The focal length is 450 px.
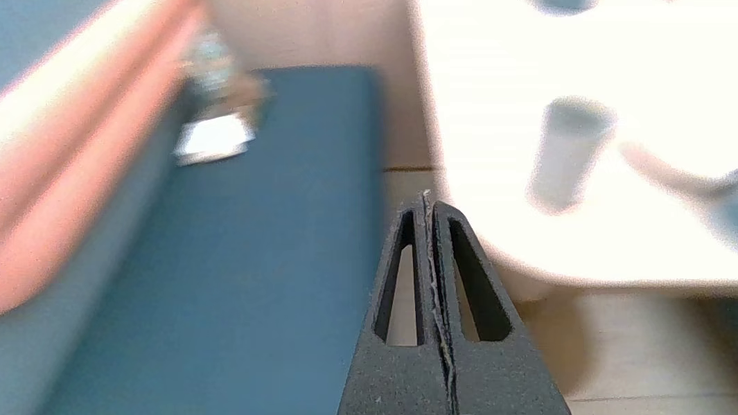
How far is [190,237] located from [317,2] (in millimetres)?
991

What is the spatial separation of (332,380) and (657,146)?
573mm

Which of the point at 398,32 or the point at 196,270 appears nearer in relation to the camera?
the point at 196,270

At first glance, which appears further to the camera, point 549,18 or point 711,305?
point 711,305

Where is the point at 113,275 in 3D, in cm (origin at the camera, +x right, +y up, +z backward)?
(-48.8, -13.0, -87.5)

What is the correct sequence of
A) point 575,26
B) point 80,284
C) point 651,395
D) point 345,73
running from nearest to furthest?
point 80,284 → point 575,26 → point 651,395 → point 345,73

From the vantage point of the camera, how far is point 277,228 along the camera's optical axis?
0.953 m

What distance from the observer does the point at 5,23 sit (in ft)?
2.409

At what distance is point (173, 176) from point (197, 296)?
40.7cm

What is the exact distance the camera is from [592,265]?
46.5cm

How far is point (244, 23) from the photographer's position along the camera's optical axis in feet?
5.259

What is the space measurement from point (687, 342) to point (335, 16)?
1.542 meters

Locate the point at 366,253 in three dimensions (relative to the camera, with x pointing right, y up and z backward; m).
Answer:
(-0.003, -0.089, -0.882)

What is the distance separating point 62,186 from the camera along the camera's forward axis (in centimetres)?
71.6

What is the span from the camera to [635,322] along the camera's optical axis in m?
1.383

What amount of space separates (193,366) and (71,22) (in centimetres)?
67.4

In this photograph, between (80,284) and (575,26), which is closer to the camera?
(80,284)

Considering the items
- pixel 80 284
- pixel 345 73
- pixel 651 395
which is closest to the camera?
pixel 80 284

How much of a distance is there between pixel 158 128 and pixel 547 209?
907mm

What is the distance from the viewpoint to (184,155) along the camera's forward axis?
117.2 cm

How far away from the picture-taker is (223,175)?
1107mm

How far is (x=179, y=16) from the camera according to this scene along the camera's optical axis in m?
1.186

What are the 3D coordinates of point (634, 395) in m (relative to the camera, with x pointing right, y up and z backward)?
(0.735, -0.522, -1.202)
